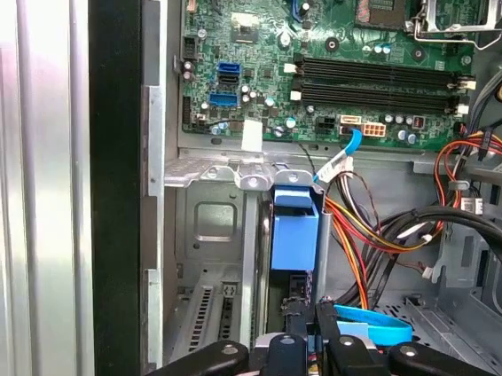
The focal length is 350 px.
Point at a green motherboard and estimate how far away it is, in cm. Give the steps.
Pixel: (308, 53)
Endpoints: (182, 49), (471, 62)
Size in pixels = √((471 − 182)² + (62 − 49)²) = 289 px
Real size ≈ 25.2 cm
Depth = focal length × real size / size in pixels = 350 × 25.2 / 289 = 30.5 cm
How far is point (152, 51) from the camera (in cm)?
14.1
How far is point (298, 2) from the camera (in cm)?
29.2
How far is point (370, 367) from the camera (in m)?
0.10
